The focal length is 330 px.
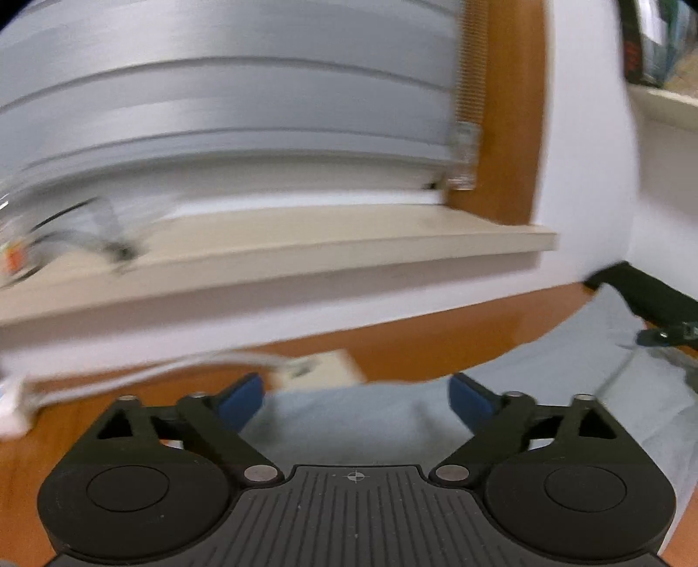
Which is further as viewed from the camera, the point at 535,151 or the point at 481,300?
the point at 481,300

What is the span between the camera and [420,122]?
0.36 m

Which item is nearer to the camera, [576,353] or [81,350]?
[81,350]

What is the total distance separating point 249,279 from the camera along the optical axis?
9.23 inches

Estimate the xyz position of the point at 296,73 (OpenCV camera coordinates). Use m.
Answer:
(-0.060, -0.231, 0.274)

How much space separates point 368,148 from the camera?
0.34 m

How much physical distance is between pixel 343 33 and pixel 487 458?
1.262ft

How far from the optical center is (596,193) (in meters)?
0.49

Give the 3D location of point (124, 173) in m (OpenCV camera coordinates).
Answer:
(-0.228, -0.124, 0.247)

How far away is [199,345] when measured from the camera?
27.9 centimetres

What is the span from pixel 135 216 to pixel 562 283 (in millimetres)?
676

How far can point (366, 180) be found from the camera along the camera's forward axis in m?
0.39

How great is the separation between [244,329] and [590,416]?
0.917ft

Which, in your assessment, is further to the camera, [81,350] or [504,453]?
[81,350]

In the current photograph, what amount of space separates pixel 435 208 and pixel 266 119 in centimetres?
25.0

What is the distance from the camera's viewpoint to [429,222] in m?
0.35

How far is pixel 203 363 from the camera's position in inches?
10.73
